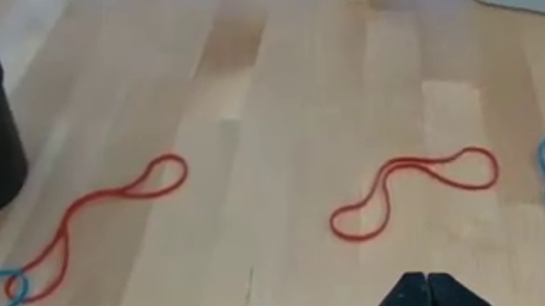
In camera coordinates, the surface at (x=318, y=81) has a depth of 18 inches.
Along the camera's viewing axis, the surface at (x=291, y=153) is 16 inches out.
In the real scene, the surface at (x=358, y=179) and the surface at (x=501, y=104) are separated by 6 inches, point to point.
